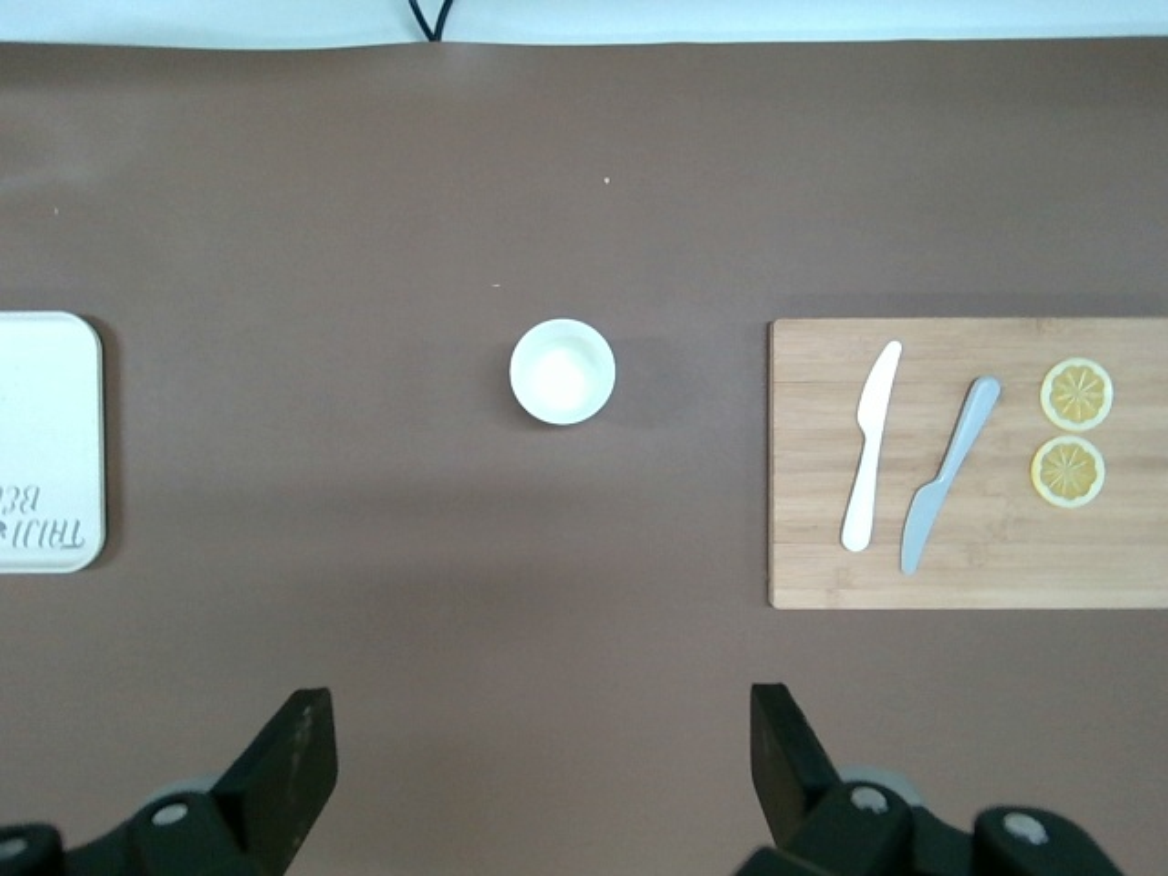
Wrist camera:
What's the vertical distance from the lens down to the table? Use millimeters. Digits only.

591

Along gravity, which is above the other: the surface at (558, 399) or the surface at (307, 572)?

surface at (558, 399)

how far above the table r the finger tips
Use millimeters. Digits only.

428

